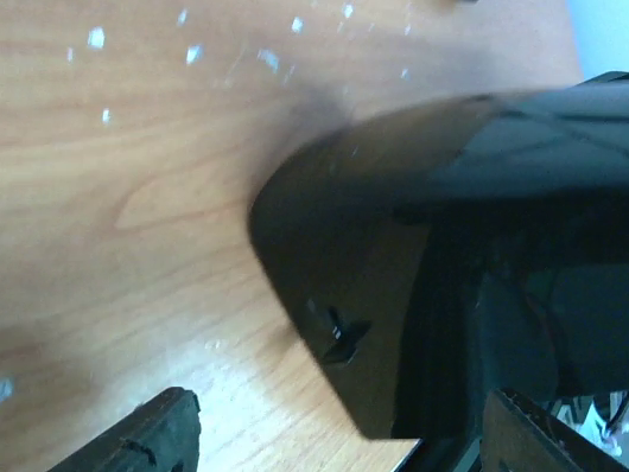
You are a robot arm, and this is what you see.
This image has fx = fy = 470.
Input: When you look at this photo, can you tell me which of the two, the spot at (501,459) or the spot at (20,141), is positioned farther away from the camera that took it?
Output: The spot at (20,141)
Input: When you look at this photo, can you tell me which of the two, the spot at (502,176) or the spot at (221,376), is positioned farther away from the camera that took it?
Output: The spot at (221,376)
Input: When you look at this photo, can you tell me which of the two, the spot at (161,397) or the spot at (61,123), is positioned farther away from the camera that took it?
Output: The spot at (61,123)
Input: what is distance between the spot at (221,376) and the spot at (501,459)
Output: 3.3 inches
